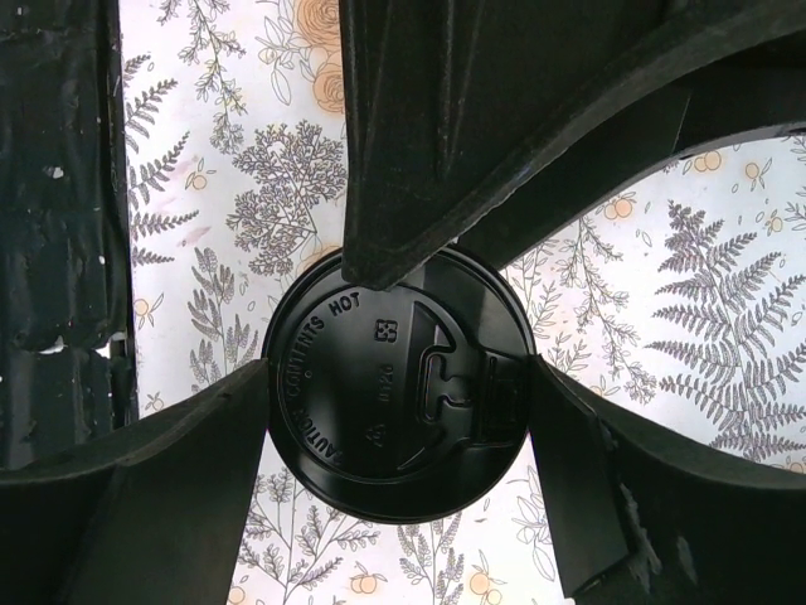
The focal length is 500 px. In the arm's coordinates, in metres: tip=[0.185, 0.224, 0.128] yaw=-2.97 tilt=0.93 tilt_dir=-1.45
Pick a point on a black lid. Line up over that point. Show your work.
Black lid: pixel (398, 415)
Spot straight below the gripper: (398, 371)
Error right in the image ≈ -0.001 m
Error up in the image ≈ -0.012 m
Image right, in the arm's axes = (cos(yaw), sin(yaw)) = (cos(-2.97), sin(-2.97)) = (-0.985, -0.171)
Image up, in the arm's axes = (-sin(yaw), cos(yaw)) = (0.171, -0.985)
Move = error right * image right + error up * image up = -0.001 * (-0.985, -0.171) + (-0.012) * (0.171, -0.985) = (-0.001, 0.012) m
Goal = tip + move = (0.185, 0.224) + (-0.001, 0.012) = (0.184, 0.236) m
Distance to move = sqrt((-0.001)^2 + 0.012^2) = 0.012 m
Already lined up (within 0.02 m)? 0.012 < 0.02, so yes
